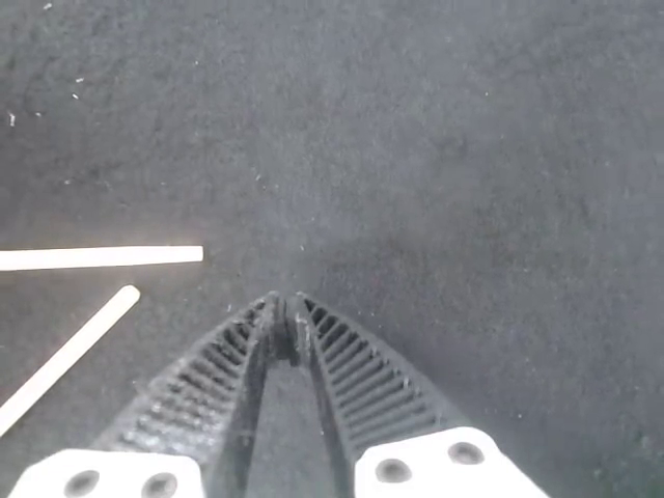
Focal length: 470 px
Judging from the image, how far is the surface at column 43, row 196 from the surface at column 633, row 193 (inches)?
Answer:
7.5 in
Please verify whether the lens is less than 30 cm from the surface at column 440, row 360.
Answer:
yes
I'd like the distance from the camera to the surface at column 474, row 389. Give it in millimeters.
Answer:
144 mm
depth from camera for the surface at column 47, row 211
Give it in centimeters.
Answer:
15.3 cm
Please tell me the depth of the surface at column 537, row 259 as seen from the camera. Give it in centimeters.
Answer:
14.9 cm
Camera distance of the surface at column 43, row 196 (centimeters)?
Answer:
15.4 cm
